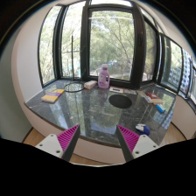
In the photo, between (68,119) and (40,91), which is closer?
(68,119)

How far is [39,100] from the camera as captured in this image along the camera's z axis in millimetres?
618

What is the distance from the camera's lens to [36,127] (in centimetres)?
97.4

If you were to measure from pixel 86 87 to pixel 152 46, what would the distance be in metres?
1.254

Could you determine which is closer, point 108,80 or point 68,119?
point 68,119

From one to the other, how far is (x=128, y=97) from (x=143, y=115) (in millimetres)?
261

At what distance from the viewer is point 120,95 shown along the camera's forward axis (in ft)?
2.497

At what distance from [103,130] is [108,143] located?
3.52 inches

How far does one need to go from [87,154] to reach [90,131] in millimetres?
620

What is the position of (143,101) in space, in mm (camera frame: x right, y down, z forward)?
(447, 42, 669)

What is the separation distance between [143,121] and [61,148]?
545 millimetres

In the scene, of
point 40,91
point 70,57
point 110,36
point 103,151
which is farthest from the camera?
point 70,57

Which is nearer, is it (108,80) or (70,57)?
(108,80)

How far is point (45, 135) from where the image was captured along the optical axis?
923mm

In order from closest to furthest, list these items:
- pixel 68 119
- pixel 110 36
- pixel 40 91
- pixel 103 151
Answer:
pixel 68 119 < pixel 103 151 < pixel 110 36 < pixel 40 91

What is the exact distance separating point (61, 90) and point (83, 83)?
0.307m

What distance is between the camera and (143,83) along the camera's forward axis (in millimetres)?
1012

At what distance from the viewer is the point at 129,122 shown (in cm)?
45.5

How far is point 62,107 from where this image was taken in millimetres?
562

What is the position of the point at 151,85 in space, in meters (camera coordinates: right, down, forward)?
(0.922, -0.217, 1.090)

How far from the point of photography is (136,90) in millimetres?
880

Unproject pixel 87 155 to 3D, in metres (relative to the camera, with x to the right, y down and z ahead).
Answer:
(-0.145, 0.753, 0.780)

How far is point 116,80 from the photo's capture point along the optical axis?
89.3 cm
